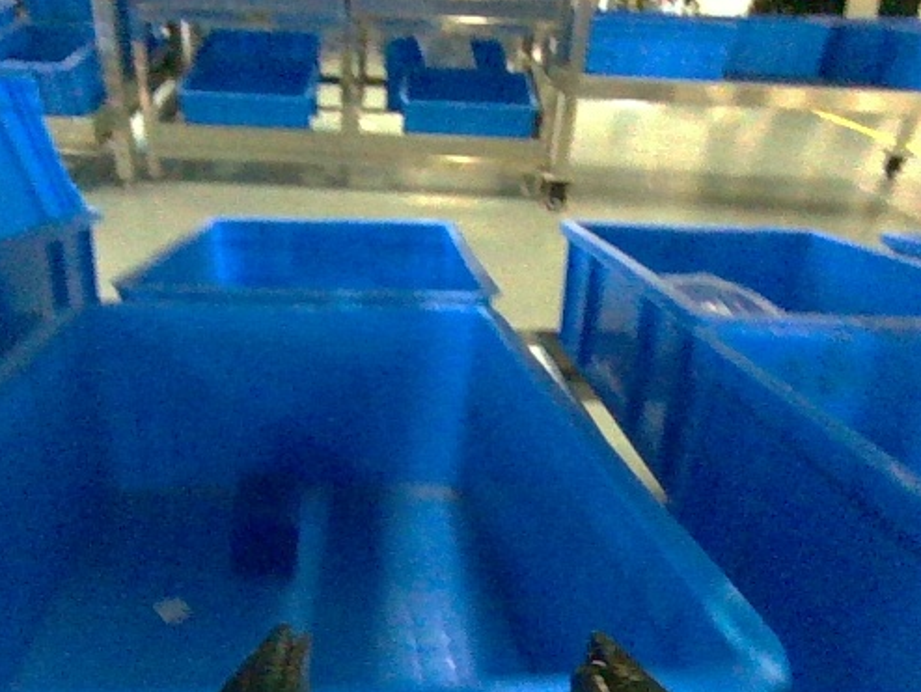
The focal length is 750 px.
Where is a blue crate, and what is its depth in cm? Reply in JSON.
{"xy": [265, 260], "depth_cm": 98.3}
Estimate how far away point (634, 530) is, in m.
0.300
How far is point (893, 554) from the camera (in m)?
0.339
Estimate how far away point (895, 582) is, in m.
0.337
